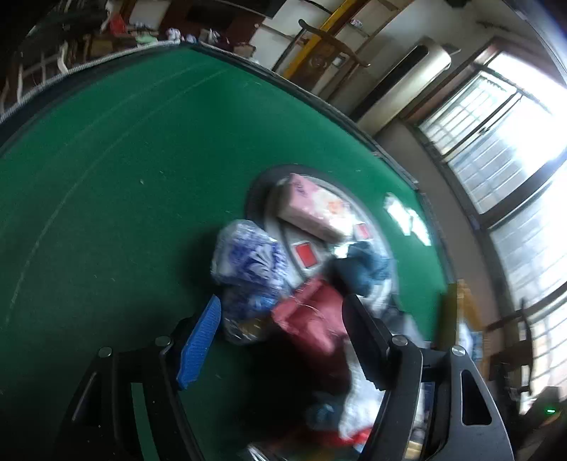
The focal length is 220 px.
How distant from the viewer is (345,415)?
0.271 ft

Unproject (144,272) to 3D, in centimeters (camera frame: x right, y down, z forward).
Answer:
(-8.8, 2.1, 12.1)

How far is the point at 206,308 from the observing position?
3.77 inches

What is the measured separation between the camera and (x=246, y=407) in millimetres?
111

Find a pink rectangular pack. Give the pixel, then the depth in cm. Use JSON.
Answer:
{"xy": [312, 213], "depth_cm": 20.2}

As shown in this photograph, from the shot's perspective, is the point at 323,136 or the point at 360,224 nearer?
the point at 360,224

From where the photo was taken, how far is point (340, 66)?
153.6 centimetres

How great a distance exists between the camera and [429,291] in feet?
1.092

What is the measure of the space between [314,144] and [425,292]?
32.6 cm

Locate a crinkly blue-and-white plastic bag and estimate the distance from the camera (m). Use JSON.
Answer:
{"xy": [245, 262], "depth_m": 0.133}

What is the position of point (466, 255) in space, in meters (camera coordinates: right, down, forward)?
(1.015, 0.083, 0.869)

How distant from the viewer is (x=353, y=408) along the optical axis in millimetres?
87

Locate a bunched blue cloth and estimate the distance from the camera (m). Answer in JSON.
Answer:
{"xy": [365, 266], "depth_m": 0.199}

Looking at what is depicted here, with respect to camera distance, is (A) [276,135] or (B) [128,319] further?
(A) [276,135]

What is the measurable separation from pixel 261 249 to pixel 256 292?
0.028 m

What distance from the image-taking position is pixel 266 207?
20.8cm

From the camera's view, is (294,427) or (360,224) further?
(360,224)

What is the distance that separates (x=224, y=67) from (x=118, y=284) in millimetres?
469

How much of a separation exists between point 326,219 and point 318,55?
1.188 m

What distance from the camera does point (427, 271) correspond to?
1.205 ft

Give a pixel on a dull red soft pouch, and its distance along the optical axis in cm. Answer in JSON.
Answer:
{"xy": [312, 319], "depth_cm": 14.0}
